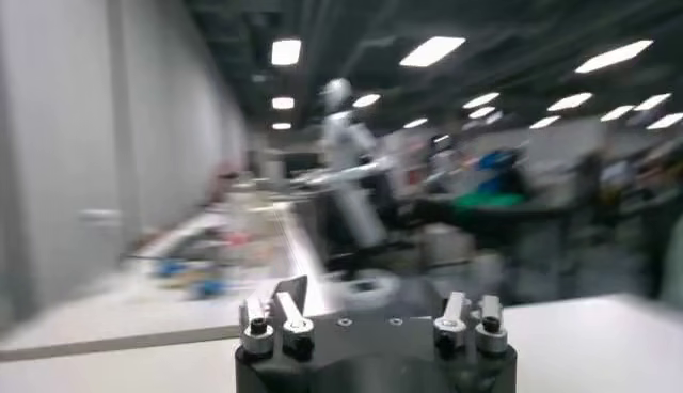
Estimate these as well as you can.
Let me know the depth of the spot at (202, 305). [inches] 29.0
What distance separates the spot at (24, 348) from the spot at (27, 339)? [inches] 1.3
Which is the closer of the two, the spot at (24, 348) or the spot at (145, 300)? spot at (24, 348)
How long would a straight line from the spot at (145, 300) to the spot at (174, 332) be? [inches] 7.2
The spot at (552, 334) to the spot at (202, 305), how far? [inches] 27.0
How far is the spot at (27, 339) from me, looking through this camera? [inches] 23.1
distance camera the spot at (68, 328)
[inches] 24.7
